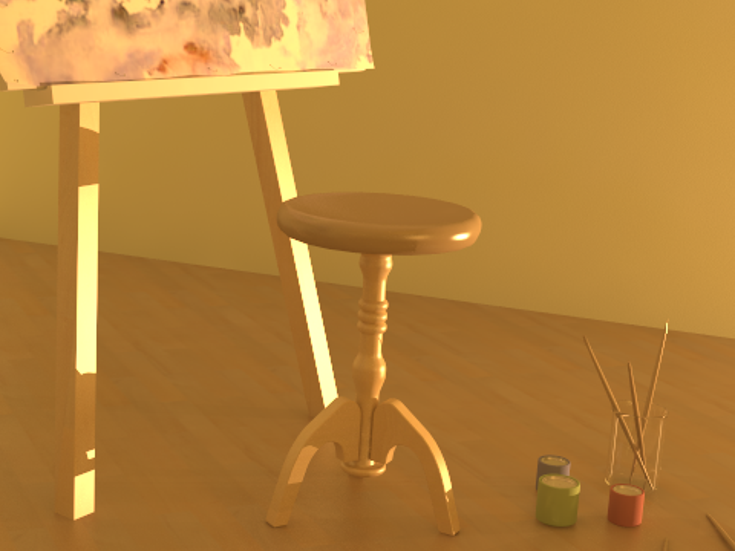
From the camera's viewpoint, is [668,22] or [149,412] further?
[668,22]

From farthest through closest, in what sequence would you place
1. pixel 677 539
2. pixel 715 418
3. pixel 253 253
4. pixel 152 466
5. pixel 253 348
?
pixel 253 253, pixel 253 348, pixel 715 418, pixel 152 466, pixel 677 539

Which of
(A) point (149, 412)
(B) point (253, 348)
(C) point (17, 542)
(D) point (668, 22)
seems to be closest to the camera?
(C) point (17, 542)

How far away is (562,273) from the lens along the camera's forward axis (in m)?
3.96

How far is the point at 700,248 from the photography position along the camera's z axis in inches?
150

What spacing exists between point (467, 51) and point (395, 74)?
226mm

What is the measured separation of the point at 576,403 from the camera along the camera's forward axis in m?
3.16

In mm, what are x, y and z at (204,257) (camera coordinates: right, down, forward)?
(-524, -57, 4339)

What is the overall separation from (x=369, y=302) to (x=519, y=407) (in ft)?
2.82

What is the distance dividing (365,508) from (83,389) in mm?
550

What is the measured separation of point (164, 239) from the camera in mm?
4375

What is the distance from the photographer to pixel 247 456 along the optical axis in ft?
8.76

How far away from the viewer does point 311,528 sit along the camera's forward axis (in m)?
2.35

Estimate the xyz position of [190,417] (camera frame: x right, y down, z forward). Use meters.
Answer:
(-0.38, 0.30, 2.88)

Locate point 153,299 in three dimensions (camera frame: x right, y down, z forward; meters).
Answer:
(-0.61, 0.07, 3.87)

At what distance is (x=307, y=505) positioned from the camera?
2.44 meters

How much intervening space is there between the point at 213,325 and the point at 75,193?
1.34 m

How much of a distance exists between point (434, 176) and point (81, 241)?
1858 millimetres

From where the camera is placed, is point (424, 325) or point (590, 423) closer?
point (590, 423)

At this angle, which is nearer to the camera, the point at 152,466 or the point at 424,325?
the point at 152,466

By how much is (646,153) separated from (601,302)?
442 mm

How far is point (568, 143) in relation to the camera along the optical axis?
388 centimetres

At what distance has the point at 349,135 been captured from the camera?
4.10 meters
